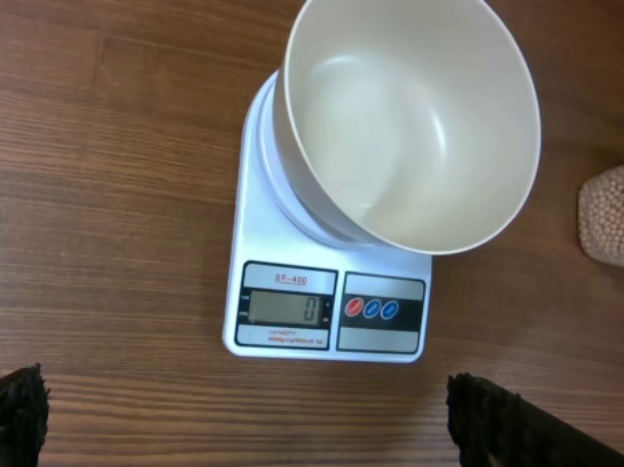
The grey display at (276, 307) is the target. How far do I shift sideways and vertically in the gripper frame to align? Right: 1.2 centimetres, then down: 9.2 centimetres
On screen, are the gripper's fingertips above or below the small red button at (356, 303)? Below
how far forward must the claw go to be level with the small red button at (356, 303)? 18.3 centimetres
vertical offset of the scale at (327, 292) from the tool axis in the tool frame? Down: 8.9 centimetres
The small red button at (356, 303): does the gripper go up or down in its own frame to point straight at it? Down
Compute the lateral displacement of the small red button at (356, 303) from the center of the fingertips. Right: 6.9 centimetres
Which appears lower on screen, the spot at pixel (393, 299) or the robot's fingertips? The robot's fingertips
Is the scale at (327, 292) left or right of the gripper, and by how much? Right: 4.7 centimetres
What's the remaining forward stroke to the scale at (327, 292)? 18.0 centimetres
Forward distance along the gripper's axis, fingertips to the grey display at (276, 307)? 16.7 centimetres
